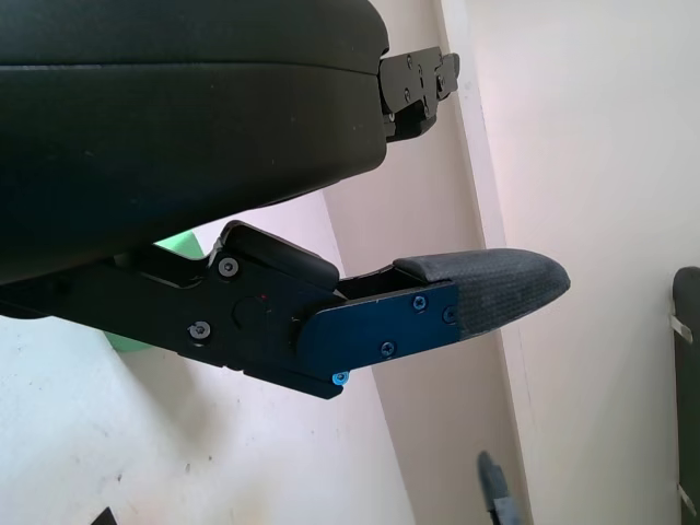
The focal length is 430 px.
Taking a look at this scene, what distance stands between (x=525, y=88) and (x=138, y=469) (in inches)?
22.86

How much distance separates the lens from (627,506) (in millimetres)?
710

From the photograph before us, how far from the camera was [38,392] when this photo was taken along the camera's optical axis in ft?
0.642

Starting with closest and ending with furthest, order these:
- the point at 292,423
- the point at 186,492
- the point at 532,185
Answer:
1. the point at 186,492
2. the point at 292,423
3. the point at 532,185

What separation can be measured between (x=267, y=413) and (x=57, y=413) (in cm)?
20.0

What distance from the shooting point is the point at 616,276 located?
1.984 feet

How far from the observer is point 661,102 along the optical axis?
533mm

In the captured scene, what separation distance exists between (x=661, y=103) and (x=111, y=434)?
668 mm

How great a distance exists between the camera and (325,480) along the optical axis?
18.06 inches

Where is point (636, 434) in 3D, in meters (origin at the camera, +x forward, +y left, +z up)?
(0.670, -0.453, -0.277)

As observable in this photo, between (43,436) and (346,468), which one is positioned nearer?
(43,436)

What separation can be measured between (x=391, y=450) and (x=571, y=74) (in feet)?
2.038

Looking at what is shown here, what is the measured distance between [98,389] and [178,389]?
0.064 metres

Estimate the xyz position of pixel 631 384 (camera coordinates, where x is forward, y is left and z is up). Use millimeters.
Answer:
(647, -430, -191)

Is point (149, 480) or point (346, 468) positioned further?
point (346, 468)

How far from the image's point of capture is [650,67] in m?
0.525

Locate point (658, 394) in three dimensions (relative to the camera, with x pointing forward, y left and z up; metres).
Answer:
(0.644, -0.470, -0.205)

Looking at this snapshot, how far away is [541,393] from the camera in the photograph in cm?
67.4

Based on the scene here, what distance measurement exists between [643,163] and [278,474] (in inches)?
22.71

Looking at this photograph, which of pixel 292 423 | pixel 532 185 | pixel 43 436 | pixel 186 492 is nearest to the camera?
pixel 43 436

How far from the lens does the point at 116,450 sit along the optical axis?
0.749ft

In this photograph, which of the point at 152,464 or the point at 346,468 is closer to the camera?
the point at 152,464

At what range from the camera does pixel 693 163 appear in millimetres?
545
